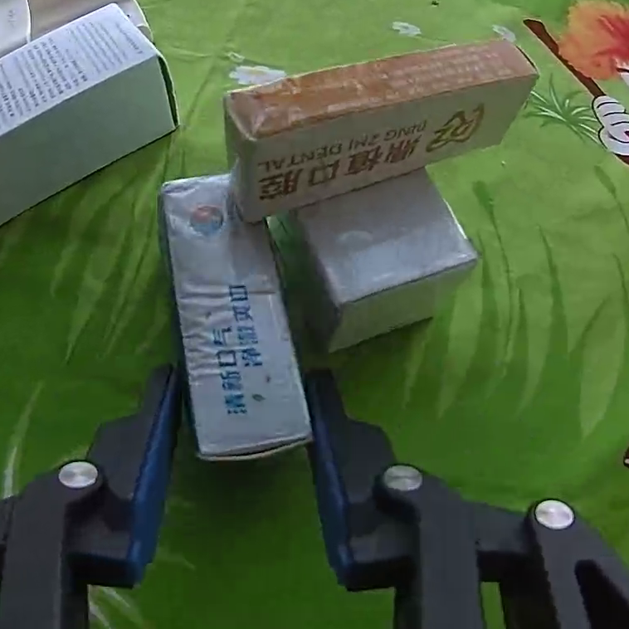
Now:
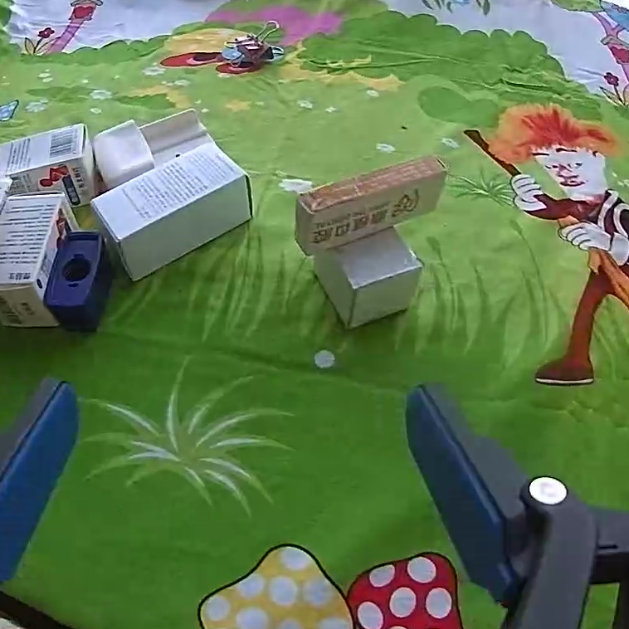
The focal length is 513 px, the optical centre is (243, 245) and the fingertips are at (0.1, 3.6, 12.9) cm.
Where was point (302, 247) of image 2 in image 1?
[241, 201]
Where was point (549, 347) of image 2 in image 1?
out of view
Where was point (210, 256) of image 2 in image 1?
[97, 196]
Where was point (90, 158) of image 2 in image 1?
out of view
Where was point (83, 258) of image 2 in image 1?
out of view
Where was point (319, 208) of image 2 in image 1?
[269, 129]
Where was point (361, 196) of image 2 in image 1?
[369, 106]
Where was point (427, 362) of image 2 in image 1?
[455, 425]
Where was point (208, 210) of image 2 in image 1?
[93, 116]
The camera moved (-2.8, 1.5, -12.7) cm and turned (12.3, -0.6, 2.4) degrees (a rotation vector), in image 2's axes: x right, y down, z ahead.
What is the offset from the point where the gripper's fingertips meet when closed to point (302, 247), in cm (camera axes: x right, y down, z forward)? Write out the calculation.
In image 1: (241, 201)
Lens distortion: small
Corrected for the turn = (241, 201) rotated by (-12.3, 0.6, -2.4) degrees = (247, 312)
Disparity in y = 312 - 247 = 65 px
Pixels from centre = 312 - 245 = 67 px
Depth = (focal length · move down - pixels from centre · move ahead) / disparity = (513 · 1.5 - 67 · (-12.7)) / 65 = (769.5 - (-850.9)) / 65 = 1620.4 / 65 = 24.9 cm
Right of the camera = (x - centre x) · depth / focal length = (302 - 243) · 24.9 / 513 = 2.9 cm
Down from the camera = (y - centre y) · depth / focal length = (247 - 245) · 24.9 / 513 = 0.1 cm
Offset = (right, down, depth) - fingertips = (2.9, 0.1, 24.9) - (0.1, 3.6, 12.9) = (2.8, -3.5, 12.0) cm
Between the fingers? no
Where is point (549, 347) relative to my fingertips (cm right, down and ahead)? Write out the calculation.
In image 1: out of view, so can't triangulate
Depth by eye ≈ 23.7 cm
Right of the camera ≈ 16.6 cm
Down from the camera ≈ 5.5 cm
Offset = (right, down, depth) - fingertips = (16.6, 5.5, 23.7) - (0.1, 3.6, 12.9) = (16.5, 1.9, 10.8) cm
Between the fingers? no
